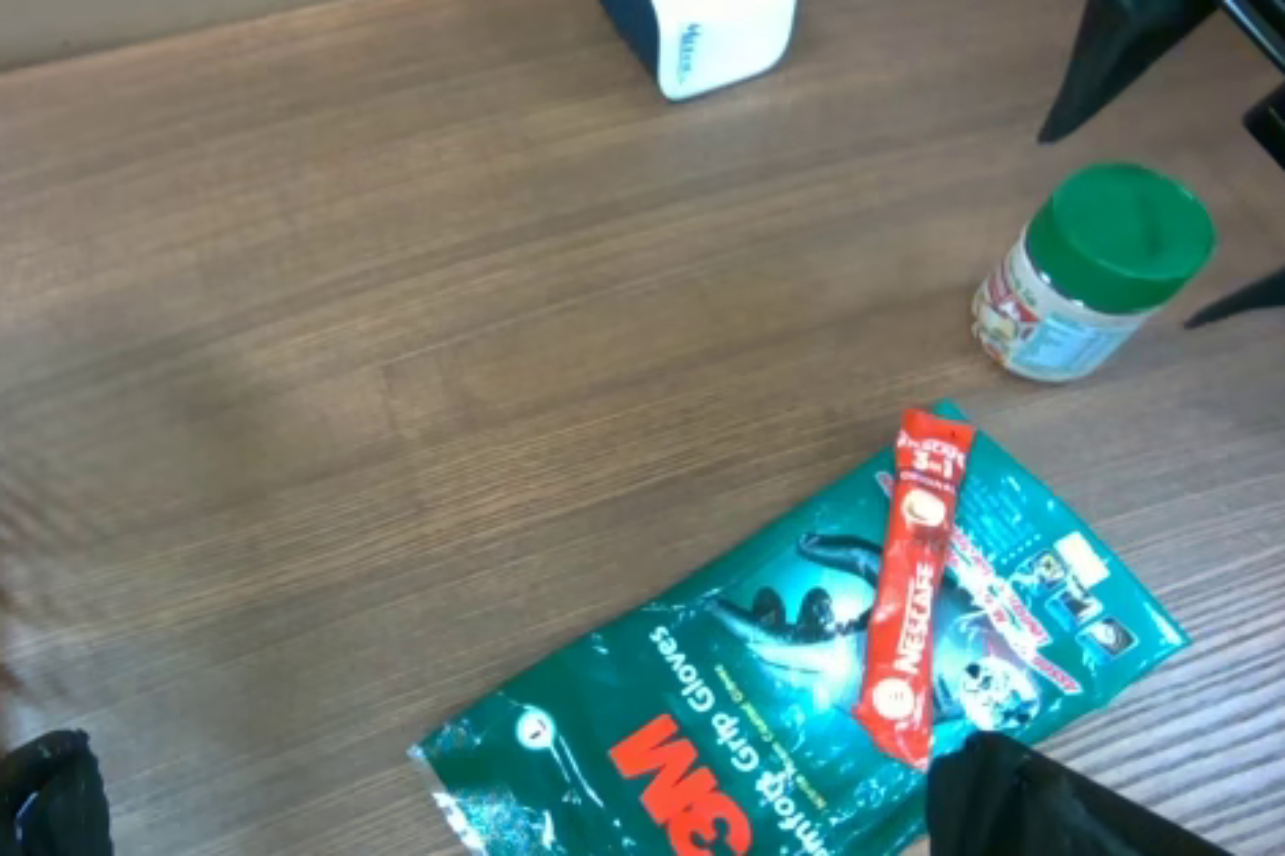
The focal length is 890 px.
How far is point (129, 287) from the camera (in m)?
0.458
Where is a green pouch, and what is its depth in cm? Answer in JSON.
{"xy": [677, 802], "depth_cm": 32.8}
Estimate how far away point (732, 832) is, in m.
0.323
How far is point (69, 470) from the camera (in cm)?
41.0
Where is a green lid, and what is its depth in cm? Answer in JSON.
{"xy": [1119, 233], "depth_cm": 35.5}
